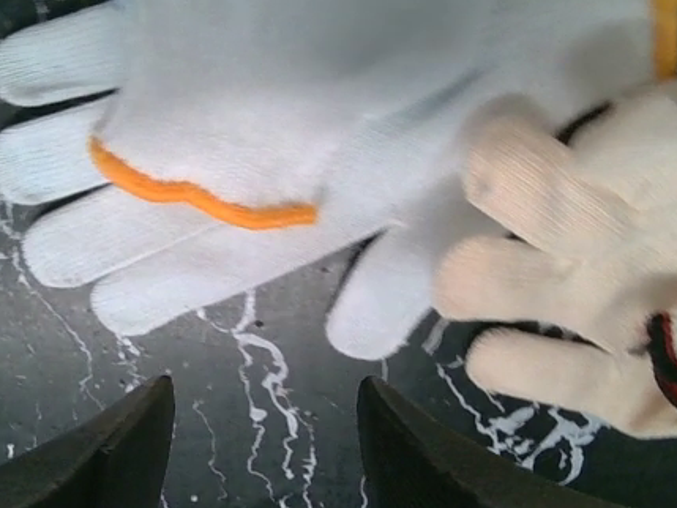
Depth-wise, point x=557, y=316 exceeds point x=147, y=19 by 65 mm.
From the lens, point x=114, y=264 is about 221 mm away.
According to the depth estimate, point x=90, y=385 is 248 mm from the camera.
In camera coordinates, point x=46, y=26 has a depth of 188 mm.
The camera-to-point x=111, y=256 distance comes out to 219 mm.
